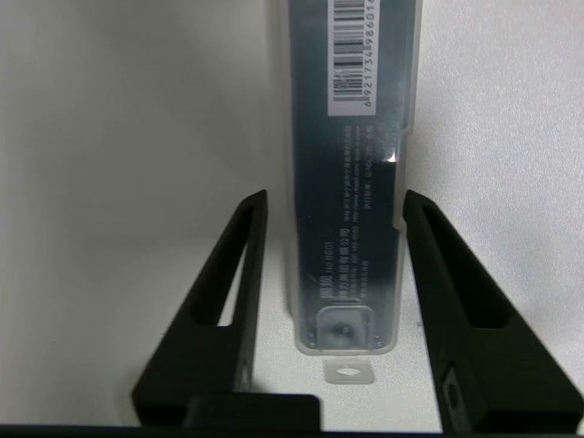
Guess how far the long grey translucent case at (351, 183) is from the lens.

Approximately 118 mm.

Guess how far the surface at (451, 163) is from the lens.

Approximately 136 mm.

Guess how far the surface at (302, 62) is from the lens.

Approximately 108 mm.

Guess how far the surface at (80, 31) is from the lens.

Approximately 124 mm.

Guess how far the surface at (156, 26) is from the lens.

Approximately 123 mm.

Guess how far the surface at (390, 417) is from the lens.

Approximately 175 mm.

